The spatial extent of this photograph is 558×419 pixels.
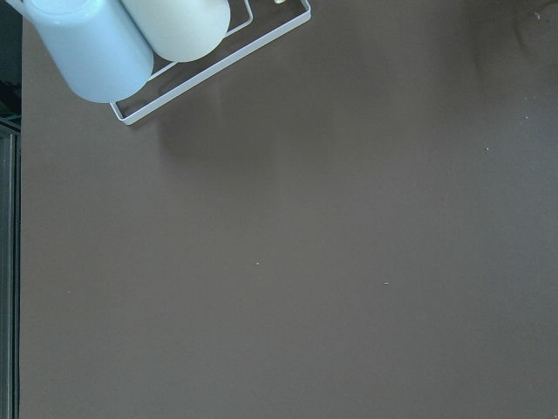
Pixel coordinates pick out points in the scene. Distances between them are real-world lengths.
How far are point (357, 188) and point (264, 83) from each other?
14.5cm

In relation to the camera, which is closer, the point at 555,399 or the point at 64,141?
the point at 555,399

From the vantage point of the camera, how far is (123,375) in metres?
0.398

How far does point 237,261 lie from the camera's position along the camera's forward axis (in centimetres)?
40.1

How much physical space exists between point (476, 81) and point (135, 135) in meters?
0.350

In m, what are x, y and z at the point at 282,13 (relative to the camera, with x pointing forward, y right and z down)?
(0.426, 0.004, -0.208)

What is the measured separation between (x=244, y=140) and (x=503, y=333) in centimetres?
30.5

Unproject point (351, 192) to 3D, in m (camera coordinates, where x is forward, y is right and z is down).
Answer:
(0.398, 0.071, -0.019)

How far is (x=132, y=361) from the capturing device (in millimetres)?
399

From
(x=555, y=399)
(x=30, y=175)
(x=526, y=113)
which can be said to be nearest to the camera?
(x=555, y=399)

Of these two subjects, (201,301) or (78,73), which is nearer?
(78,73)

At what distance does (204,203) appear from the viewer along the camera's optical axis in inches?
16.18

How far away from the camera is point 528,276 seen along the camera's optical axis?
1.223 ft

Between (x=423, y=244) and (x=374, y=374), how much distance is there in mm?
129

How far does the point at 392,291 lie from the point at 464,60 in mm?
238

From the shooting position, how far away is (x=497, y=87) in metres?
0.396

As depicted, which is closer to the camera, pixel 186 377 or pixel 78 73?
pixel 78 73

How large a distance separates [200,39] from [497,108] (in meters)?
0.286

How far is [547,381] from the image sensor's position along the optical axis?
1.182ft

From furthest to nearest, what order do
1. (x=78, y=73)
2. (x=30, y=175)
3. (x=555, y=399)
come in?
(x=30, y=175)
(x=555, y=399)
(x=78, y=73)

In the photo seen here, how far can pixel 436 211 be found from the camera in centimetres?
38.8

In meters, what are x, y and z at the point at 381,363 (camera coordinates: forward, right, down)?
(0.376, 0.095, 0.141)

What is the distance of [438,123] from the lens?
398mm
